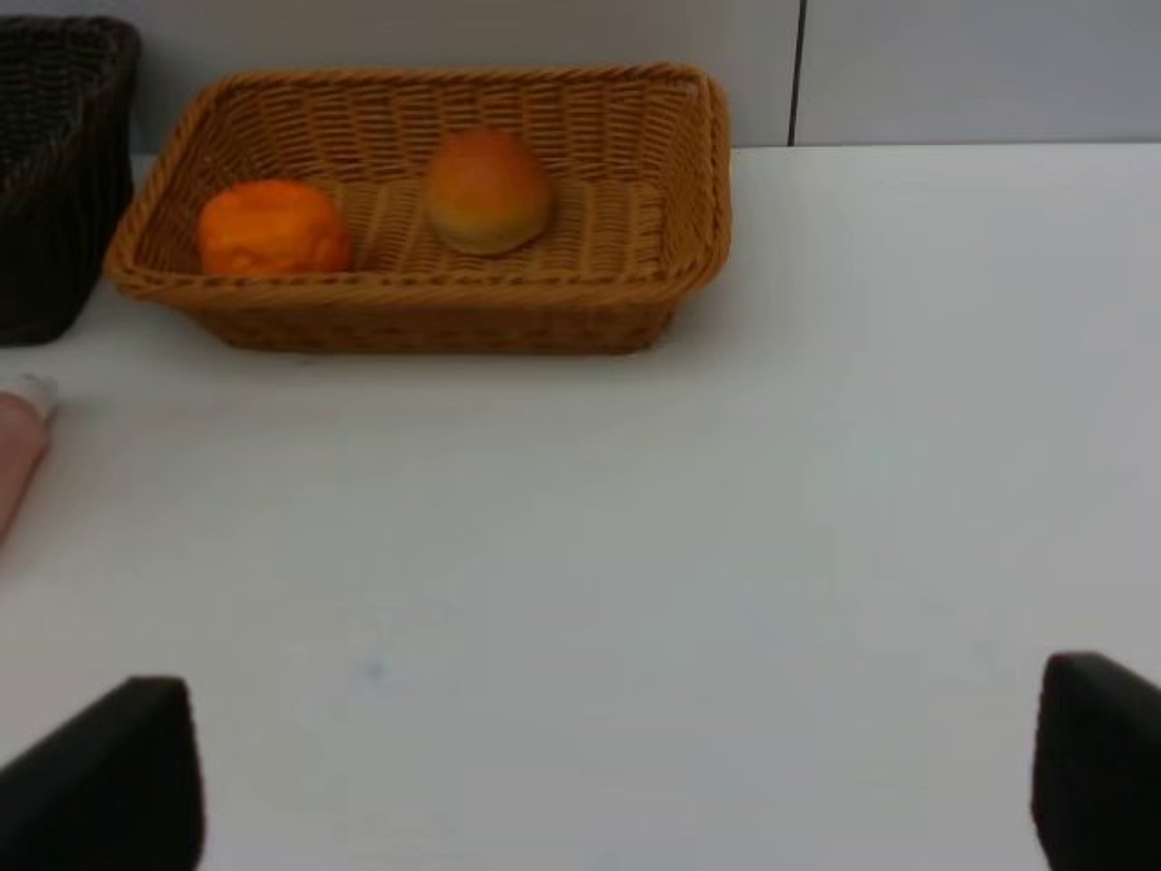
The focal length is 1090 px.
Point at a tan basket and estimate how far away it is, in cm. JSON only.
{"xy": [630, 140], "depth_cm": 61.9}
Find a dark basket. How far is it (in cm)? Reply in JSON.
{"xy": [66, 68], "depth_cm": 61.6}
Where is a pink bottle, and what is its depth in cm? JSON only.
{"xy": [26, 398], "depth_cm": 50.7}
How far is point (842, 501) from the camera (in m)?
0.471
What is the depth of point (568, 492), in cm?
48.4
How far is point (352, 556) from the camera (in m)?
0.469
